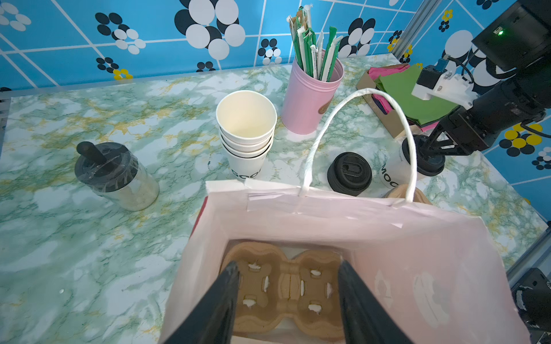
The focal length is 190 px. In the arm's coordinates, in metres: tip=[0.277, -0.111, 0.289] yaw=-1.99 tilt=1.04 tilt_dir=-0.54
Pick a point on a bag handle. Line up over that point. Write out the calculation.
Bag handle: pixel (410, 194)
Where the gripper would land: (252, 283)
Error right in the picture: about 0.098 m
Error up in the picture: about 0.048 m
Picture right, in the arm's axes = (cos(yaw), sin(yaw)) = (cos(-1.99), sin(-1.99)) = (-0.407, -0.913)
Picture up, in the arm's axes = (-sin(yaw), cos(yaw)) = (0.913, -0.407)
Move = error right * picture right + error up * picture up = 0.098 * (-0.407, -0.913) + 0.048 * (0.913, -0.407) = (0.004, -0.109) m
Target = tip + move = (0.277, -0.111) + (0.004, -0.109) = (0.281, -0.220) m
Distance to move = sqrt(0.004^2 + (-0.109)^2) = 0.109 m
Lined up already (within 0.02 m)? 0.109 >= 0.02, so no
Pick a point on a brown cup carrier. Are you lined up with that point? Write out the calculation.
Brown cup carrier: pixel (284, 287)
Where the gripper would land: (252, 283)
Error right in the picture: about 0.046 m
Error up in the picture: about -0.006 m
Picture right, in the arm's axes = (cos(yaw), sin(yaw)) = (cos(-1.99), sin(-1.99)) = (-0.407, -0.913)
Picture up, in the arm's axes = (-sin(yaw), cos(yaw)) = (0.913, -0.407)
Move = error right * picture right + error up * picture up = 0.046 * (-0.407, -0.913) + (-0.006) * (0.913, -0.407) = (-0.024, -0.040) m
Target = tip + move = (0.277, -0.111) + (-0.024, -0.040) = (0.253, -0.151) m
Distance to move = sqrt((-0.024)^2 + (-0.040)^2) = 0.047 m
Lined up (within 0.02 m)? 0.047 >= 0.02, so no
